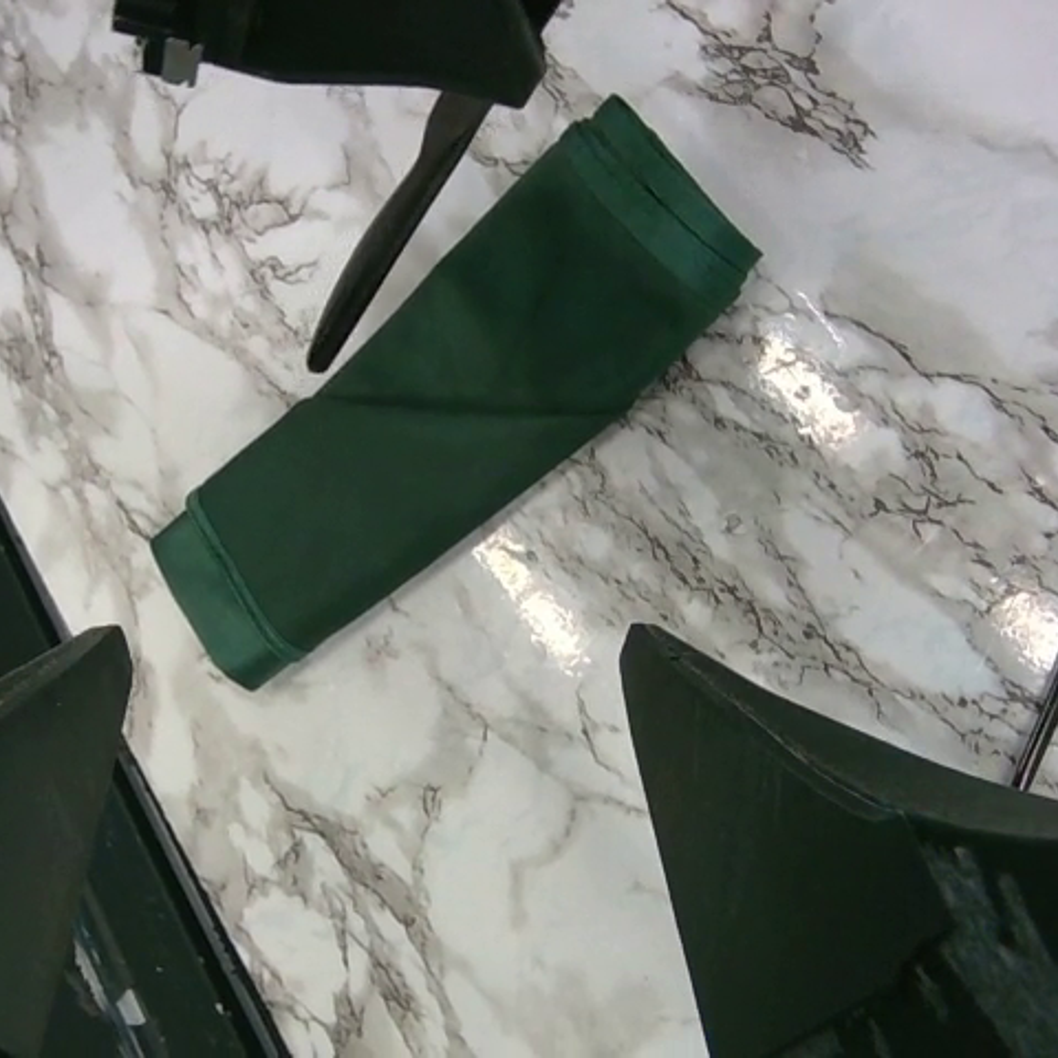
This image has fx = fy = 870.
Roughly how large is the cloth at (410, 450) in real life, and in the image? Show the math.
Physical size: about 24.8 cm
Opposite edges: (207, 647), (690, 180)
Apparent size = sqrt((690 - 207)^2 + (647 - 180)^2) = 672 px
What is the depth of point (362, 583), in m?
0.327
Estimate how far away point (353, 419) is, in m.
0.329
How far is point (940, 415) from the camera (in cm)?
25.4
